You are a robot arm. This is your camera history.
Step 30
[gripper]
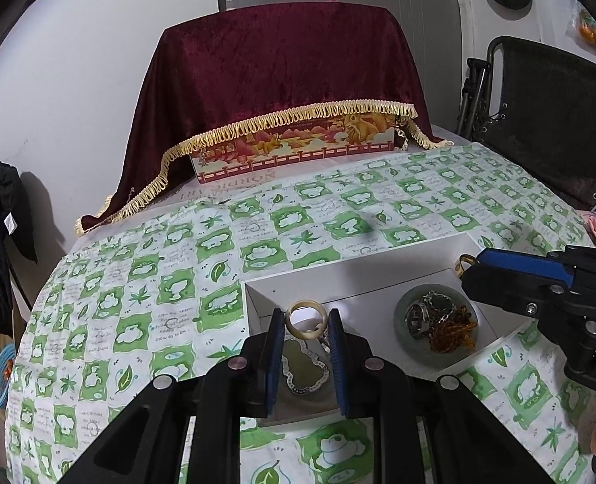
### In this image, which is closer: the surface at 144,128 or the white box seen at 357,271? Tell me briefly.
The white box seen at 357,271 is closer.

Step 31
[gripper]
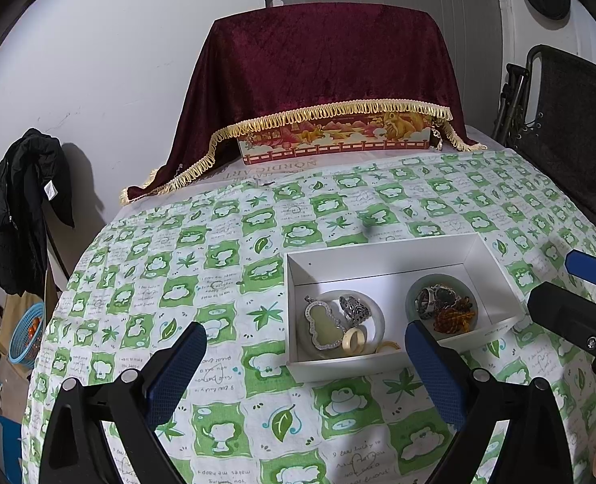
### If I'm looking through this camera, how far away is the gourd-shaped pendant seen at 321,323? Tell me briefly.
Its depth is about 18.7 centimeters.

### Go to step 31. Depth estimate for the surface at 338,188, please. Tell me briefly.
Looks like 34.6 centimeters.

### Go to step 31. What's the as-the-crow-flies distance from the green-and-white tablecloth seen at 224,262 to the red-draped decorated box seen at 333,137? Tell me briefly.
Estimated: 32.8 centimeters.

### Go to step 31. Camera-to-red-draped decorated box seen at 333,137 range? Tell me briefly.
It's roughly 45.1 centimeters from the lens.

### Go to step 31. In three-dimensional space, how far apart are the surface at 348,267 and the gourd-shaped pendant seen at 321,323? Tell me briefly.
I get 5.5 centimeters.

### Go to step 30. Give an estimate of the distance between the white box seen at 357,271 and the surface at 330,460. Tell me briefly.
It comes to 13.0 centimeters.

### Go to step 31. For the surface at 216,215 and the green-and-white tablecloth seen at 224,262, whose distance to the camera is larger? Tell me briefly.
The surface at 216,215, it's more distant.

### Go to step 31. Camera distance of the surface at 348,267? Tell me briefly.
Close to 21.4 centimeters.

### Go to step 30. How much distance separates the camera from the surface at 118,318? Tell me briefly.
It's about 19.3 centimeters away.

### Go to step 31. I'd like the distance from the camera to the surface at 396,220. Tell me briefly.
The depth is 27.3 centimeters.

